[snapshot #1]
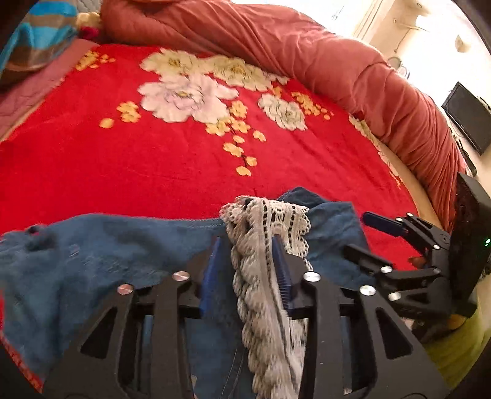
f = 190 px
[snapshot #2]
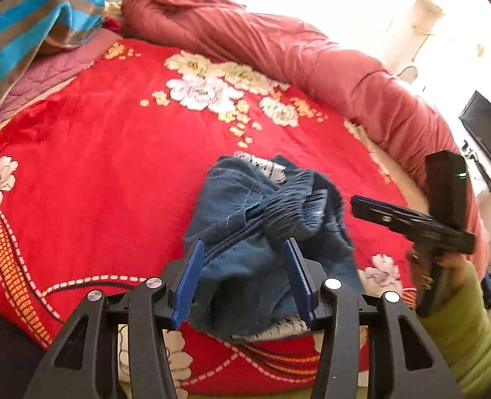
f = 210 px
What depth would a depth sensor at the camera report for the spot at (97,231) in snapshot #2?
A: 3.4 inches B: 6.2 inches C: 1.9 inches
B
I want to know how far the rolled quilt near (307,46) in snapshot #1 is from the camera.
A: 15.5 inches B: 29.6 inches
A
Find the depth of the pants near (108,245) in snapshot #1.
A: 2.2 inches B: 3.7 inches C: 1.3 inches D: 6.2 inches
B
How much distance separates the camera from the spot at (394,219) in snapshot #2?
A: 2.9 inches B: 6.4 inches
B
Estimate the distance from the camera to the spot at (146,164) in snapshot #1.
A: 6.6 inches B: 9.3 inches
A
